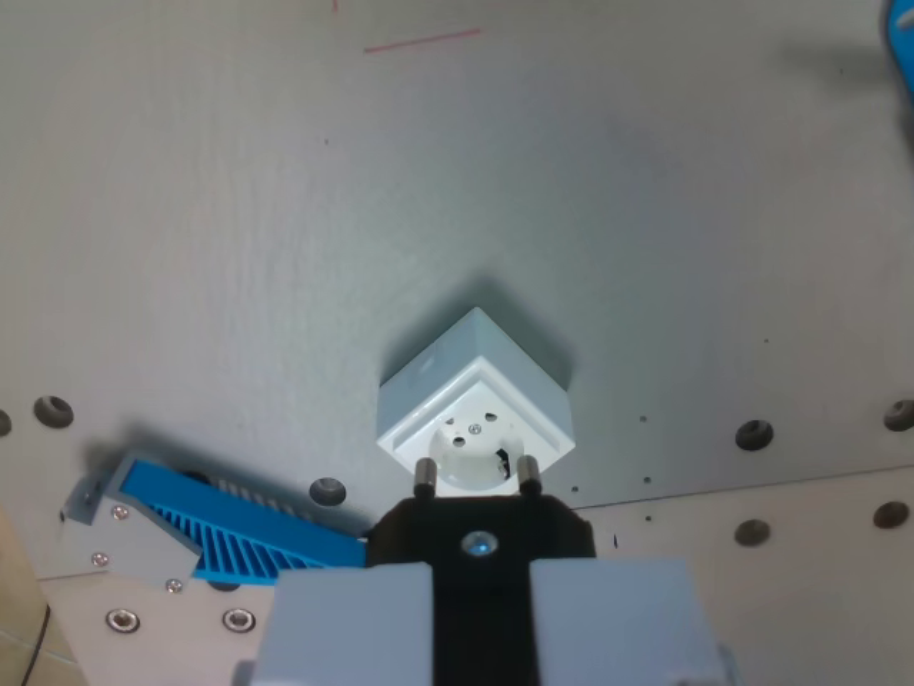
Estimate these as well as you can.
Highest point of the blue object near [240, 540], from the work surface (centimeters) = 3
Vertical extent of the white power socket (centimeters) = 5
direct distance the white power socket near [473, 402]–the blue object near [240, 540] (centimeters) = 13
